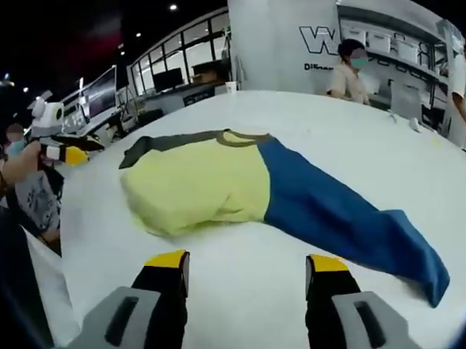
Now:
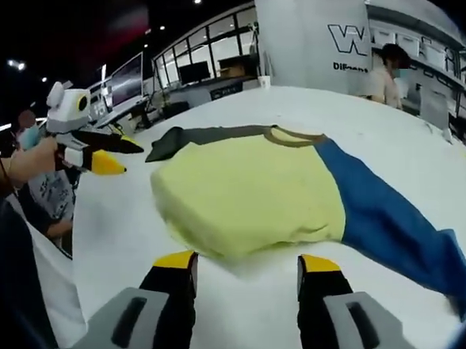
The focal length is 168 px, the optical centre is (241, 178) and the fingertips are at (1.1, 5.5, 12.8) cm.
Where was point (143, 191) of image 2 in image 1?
[116, 192]
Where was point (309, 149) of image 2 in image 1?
[252, 147]
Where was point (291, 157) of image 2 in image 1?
[235, 156]
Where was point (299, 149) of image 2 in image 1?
[244, 148]
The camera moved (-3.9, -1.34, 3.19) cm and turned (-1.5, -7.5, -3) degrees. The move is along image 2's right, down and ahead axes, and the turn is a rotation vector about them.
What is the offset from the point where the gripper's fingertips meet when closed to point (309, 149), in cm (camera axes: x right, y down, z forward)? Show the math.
Match in image 1: (252, 147)
Lens distortion: too large to triangulate
Depth ~ 28.6 cm
Right of the camera ~ 12.5 cm
Down from the camera ~ -5.4 cm
Offset = (right, down, depth) - fingertips = (12.5, -5.4, 28.6) - (1.1, 5.5, 12.8) = (11.4, -10.9, 15.8) cm
Between the fingers? no
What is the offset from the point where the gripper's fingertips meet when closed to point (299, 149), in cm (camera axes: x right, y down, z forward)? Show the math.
Match in image 1: (244, 148)
Lens distortion: too large to triangulate
Depth ~ 28.8 cm
Right of the camera ~ 10.6 cm
Down from the camera ~ -5.4 cm
Offset = (right, down, depth) - fingertips = (10.6, -5.4, 28.8) - (1.1, 5.5, 12.8) = (9.5, -10.9, 16.0) cm
Between the fingers? no
